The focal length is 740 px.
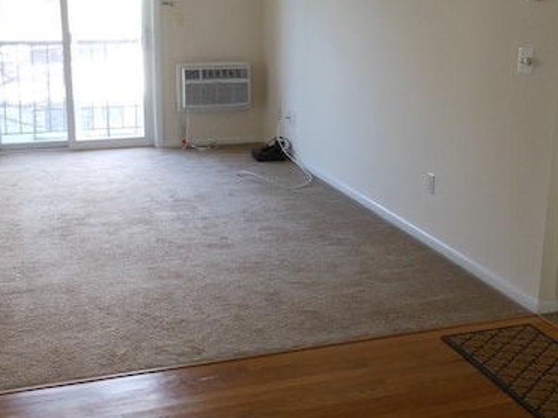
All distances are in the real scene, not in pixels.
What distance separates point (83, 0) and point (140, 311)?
408cm

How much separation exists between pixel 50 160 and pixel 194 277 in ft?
10.2

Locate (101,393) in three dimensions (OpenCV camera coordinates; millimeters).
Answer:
(-640, 665, 2705)

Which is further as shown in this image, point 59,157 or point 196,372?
point 59,157

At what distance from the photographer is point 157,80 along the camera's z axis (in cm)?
687

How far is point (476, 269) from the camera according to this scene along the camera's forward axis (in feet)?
12.6

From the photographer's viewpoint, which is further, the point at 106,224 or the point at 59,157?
the point at 59,157

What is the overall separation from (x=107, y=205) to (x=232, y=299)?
1.90 metres

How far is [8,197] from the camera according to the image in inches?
207

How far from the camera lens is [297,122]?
6.44 meters

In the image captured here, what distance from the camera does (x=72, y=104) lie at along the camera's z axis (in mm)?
6735

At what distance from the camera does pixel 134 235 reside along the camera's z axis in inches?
175

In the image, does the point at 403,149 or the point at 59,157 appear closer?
the point at 403,149

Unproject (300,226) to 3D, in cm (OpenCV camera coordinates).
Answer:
(13, 11, 466)

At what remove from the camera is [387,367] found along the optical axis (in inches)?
114

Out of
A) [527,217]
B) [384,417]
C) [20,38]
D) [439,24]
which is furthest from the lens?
[20,38]

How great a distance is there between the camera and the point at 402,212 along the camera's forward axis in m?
4.63

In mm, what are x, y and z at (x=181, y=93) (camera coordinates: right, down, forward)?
(-902, -1065, 6859)

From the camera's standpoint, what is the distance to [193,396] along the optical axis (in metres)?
2.68

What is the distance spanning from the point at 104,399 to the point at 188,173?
3.48m

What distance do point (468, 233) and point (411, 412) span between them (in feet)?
5.13

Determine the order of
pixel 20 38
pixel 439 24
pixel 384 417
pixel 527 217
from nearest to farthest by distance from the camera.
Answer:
pixel 384 417 → pixel 527 217 → pixel 439 24 → pixel 20 38

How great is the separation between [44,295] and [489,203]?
2.24 m
